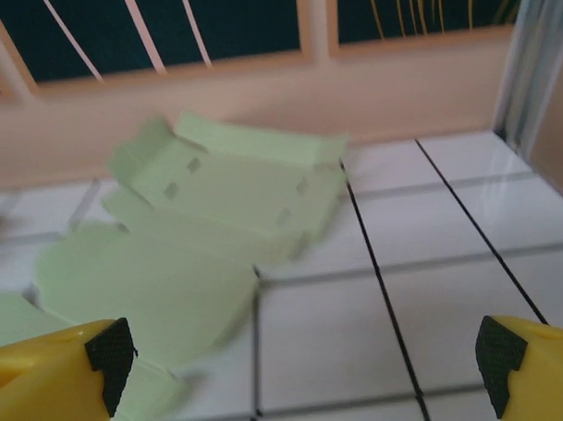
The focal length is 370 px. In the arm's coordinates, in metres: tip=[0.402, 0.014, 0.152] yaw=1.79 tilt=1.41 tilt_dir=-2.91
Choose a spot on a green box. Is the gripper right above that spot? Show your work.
Green box: at (202, 227)
Going straight down, the gripper lands: below the image
Gap right in the image ≈ -0.109 m
Gap up in the image ≈ 0.225 m
Image right, in the arm's axes = (cos(yaw), sin(yaw)) = (cos(1.79), sin(1.79)) = (-0.217, 0.976)
Image up, in the arm's axes = (-sin(yaw), cos(yaw)) = (-0.976, -0.217)
Move = gap right · image right + gap up · image up = -0.109 · (-0.217, 0.976) + 0.225 · (-0.976, -0.217) = (-0.196, -0.155) m
Target = tip + move = (0.402, 0.014) + (-0.196, -0.155) = (0.206, -0.141) m
Distance to move = √((-0.196)² + (-0.155)²) = 0.250 m
Lined up (within 0.02 m)? 0.250 ≥ 0.02, so no
